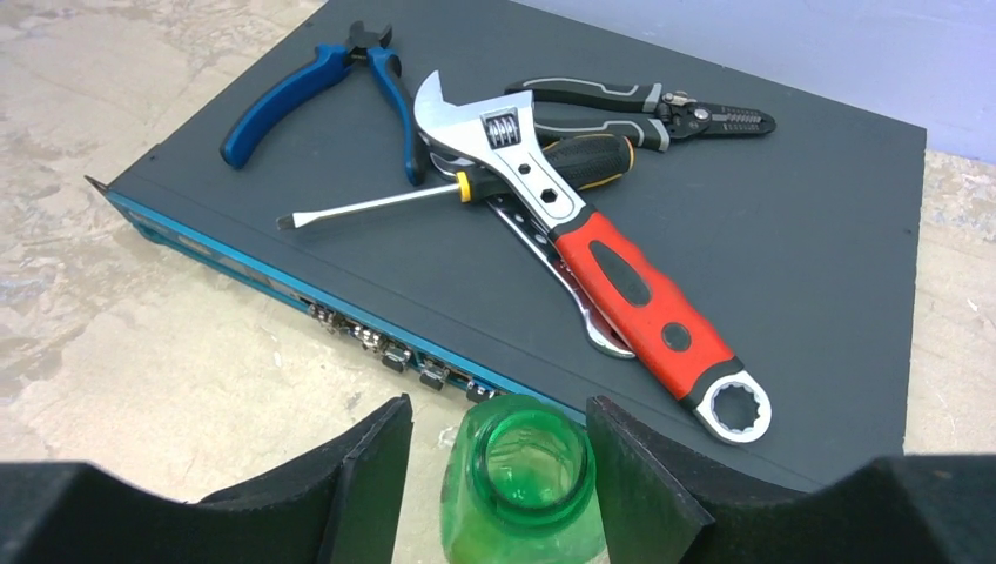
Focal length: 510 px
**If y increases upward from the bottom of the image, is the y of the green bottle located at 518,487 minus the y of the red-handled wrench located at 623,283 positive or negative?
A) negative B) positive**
A

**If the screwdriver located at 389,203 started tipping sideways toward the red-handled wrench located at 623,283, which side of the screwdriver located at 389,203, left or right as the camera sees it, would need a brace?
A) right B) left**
A

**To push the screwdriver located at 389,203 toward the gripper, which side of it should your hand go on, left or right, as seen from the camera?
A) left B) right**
A

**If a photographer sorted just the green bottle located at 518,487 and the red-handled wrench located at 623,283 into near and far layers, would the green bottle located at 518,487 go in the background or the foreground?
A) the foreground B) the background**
A

